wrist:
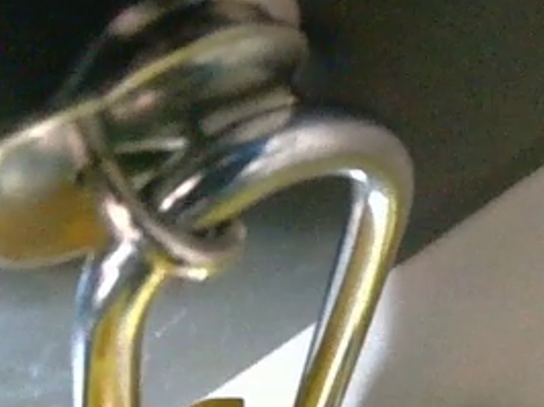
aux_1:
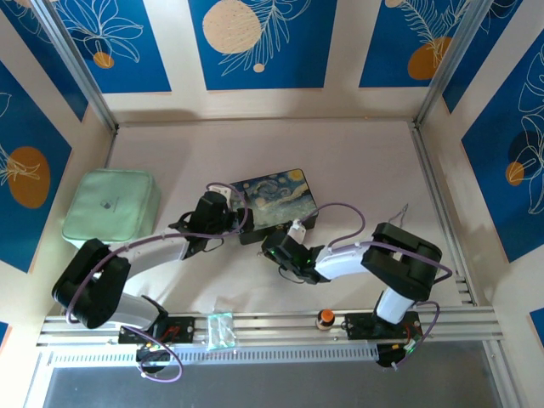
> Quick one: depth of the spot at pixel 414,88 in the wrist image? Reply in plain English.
Roughly 7.2 centimetres from the viewpoint.
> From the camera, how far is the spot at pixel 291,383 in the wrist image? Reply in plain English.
The depth is 12.0 centimetres.
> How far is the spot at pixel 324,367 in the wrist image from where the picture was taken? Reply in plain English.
The spot at pixel 324,367 in the wrist image sits about 9.2 centimetres away.
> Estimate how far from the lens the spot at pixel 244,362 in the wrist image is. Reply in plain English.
Approximately 12.3 centimetres.
